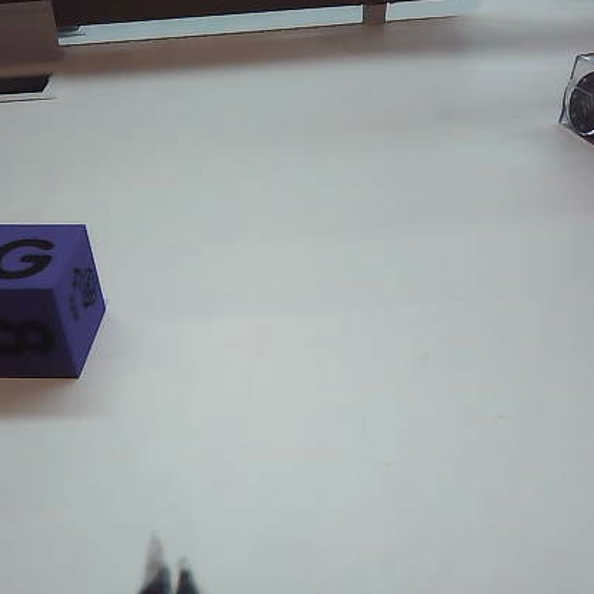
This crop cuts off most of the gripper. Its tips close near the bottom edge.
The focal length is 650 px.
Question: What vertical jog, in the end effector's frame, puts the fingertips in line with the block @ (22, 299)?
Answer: Down by 4.6 cm

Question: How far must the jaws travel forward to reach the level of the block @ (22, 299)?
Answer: 17.1 cm

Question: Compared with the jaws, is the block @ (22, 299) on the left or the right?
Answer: Left

